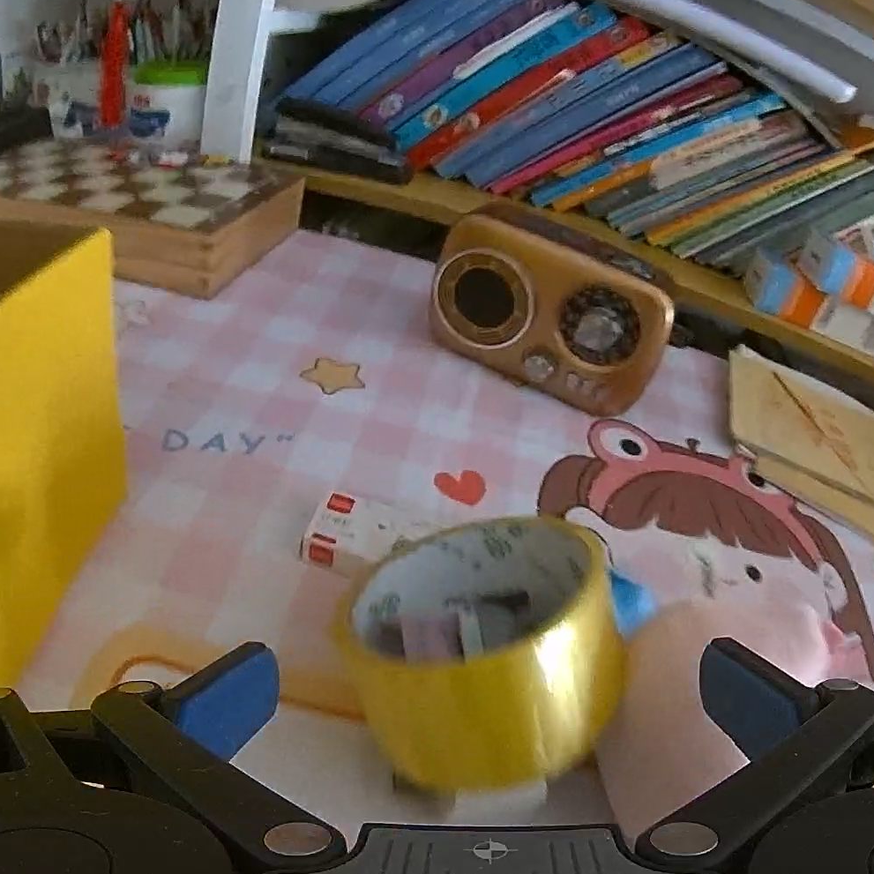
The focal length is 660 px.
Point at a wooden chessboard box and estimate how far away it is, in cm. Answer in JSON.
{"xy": [130, 205], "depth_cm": 35.2}
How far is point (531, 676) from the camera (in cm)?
15.7
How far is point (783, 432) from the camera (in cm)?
42.6
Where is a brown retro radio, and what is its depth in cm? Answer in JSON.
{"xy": [554, 329], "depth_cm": 36.1}
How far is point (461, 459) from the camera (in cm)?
32.5
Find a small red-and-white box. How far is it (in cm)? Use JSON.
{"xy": [360, 541], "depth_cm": 25.0}
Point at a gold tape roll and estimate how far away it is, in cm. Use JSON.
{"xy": [488, 677], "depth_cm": 15.4}
